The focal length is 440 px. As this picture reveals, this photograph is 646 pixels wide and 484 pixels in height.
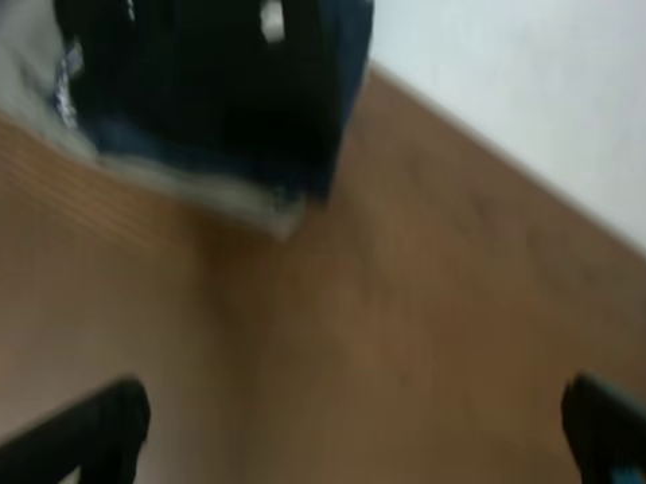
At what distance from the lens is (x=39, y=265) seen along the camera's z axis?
1.201 feet

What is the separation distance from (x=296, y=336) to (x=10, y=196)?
0.875ft

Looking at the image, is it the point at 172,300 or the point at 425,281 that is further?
the point at 425,281

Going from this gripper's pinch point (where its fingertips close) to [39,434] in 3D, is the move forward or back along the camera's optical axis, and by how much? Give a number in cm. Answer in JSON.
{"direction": "back", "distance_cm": 2.6}

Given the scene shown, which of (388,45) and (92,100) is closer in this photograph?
(92,100)

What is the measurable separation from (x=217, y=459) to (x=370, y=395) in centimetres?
15.1

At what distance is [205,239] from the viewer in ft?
1.37

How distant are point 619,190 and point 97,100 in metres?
0.62

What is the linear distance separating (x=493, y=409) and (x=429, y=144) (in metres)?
0.33

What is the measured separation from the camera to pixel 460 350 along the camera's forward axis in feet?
1.59

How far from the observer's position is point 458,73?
515 millimetres

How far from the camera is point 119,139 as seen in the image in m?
0.37

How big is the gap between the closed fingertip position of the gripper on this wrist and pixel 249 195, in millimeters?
314

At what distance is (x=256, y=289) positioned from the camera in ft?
1.38

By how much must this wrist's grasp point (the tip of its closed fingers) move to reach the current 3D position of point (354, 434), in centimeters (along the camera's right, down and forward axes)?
(2.4, 15.0, 31.9)

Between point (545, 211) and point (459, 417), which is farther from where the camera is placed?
point (545, 211)

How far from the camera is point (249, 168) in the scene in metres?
0.39

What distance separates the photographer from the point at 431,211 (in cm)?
52.6

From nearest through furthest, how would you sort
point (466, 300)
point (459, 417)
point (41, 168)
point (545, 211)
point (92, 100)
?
point (92, 100), point (41, 168), point (459, 417), point (466, 300), point (545, 211)

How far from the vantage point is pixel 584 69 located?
1.470 feet

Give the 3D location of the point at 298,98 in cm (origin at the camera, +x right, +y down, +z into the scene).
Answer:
(-2.0, -12.0, 36.9)

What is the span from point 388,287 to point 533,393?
22.6 centimetres

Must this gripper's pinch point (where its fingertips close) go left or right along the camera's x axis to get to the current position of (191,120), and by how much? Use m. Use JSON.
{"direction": "left", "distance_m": 0.112}

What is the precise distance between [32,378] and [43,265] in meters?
0.09

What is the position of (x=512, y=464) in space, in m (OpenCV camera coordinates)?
(0.209, 0.247, 0.465)

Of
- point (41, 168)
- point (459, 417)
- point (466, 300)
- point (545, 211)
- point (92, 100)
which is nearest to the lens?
point (92, 100)

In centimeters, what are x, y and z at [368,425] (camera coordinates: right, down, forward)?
(4.4, 17.8, 42.1)
